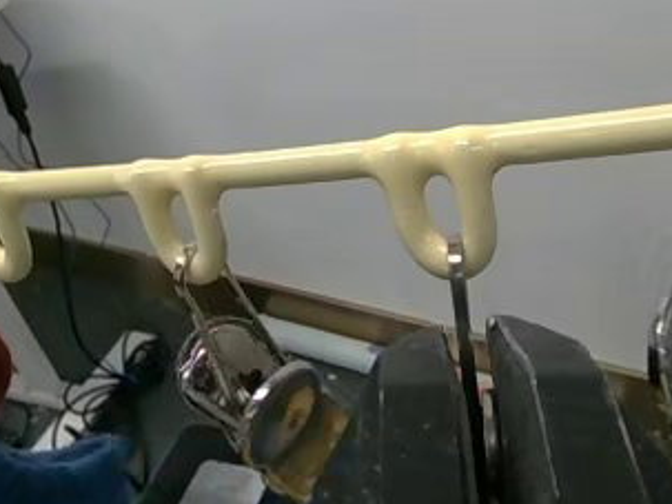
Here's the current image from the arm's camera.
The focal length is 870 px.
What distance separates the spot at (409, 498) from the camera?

Approx. 2.6 in.

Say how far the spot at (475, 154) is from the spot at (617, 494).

Approx. 1.8 in.

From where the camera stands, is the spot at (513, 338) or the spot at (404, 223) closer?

The spot at (513, 338).

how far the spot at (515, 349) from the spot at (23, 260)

Approx. 3.7 in.

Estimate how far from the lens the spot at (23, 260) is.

Approx. 5.9 in.

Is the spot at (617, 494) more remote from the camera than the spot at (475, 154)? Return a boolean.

False

